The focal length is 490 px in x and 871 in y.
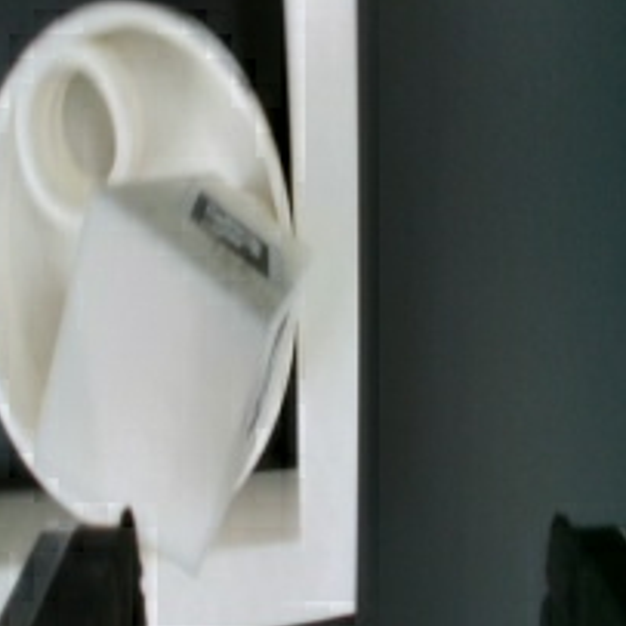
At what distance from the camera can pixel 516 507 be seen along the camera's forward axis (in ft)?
0.704

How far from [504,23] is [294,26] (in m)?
0.084

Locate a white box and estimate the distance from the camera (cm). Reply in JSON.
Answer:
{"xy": [161, 377], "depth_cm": 9.4}

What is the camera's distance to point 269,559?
175 millimetres

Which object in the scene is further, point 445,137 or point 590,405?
point 590,405

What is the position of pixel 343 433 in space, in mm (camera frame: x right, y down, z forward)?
(11, 23, 168)

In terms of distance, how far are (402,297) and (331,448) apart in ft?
0.158

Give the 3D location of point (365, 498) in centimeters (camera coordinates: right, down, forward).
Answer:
(2.2, 4.4, 20.7)

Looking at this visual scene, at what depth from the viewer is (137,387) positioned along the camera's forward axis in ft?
0.307

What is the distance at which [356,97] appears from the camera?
0.147 meters

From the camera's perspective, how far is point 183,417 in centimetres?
9.5

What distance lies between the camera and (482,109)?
18.2cm

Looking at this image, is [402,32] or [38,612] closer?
[38,612]

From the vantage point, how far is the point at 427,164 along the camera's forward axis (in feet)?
0.604

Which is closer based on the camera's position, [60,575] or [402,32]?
[60,575]

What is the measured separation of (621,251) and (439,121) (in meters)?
0.083

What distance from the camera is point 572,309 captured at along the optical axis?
200mm

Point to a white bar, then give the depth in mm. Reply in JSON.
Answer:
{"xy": [331, 269], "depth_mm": 156}
